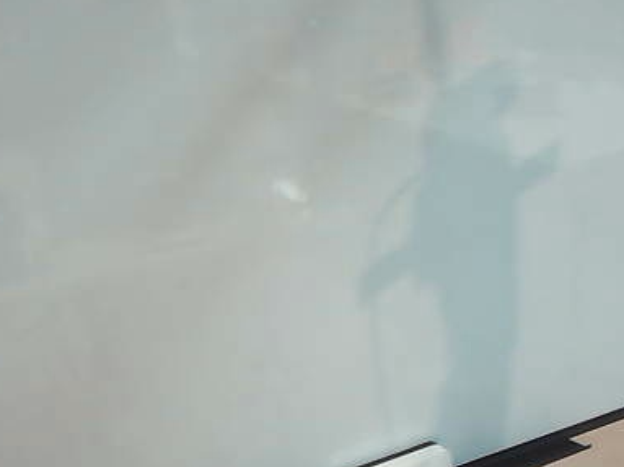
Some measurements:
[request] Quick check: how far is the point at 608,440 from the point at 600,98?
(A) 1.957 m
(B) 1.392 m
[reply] (B) 1.392 m
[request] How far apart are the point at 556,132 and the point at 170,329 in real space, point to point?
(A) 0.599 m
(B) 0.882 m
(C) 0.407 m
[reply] (C) 0.407 m
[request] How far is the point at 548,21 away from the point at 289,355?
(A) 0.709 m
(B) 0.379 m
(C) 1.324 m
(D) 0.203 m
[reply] (B) 0.379 m
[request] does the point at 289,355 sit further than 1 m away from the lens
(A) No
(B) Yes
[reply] (A) No
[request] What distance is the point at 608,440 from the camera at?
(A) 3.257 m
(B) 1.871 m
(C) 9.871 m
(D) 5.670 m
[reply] (B) 1.871 m
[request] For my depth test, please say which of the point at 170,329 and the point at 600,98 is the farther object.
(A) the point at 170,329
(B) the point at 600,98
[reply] (B) the point at 600,98
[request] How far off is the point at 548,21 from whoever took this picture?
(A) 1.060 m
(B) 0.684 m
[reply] (B) 0.684 m
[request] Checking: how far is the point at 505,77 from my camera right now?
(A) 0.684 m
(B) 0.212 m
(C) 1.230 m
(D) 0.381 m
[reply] (A) 0.684 m
